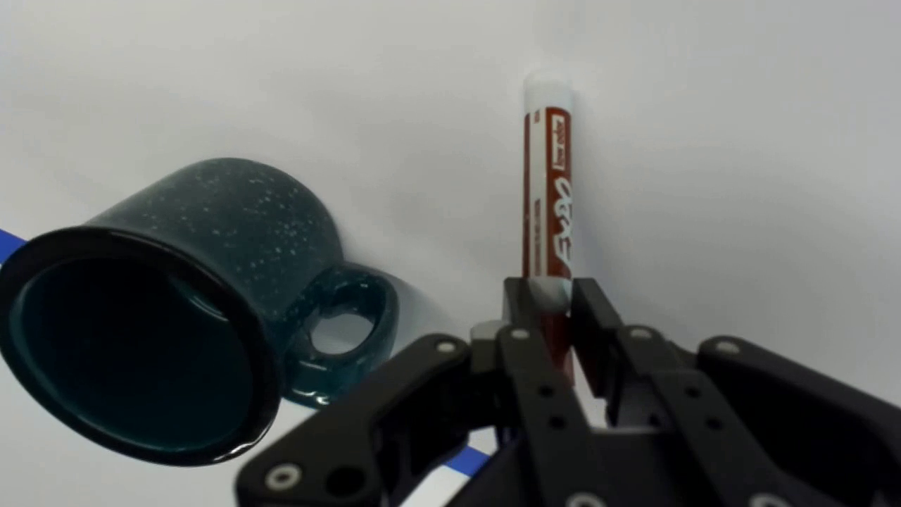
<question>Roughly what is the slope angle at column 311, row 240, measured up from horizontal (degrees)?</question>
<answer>89</answer>
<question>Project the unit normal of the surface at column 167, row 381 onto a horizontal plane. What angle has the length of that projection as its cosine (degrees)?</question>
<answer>4</answer>
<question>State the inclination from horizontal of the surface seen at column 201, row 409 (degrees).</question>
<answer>83</answer>
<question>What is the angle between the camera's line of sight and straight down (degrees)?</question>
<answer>28</answer>
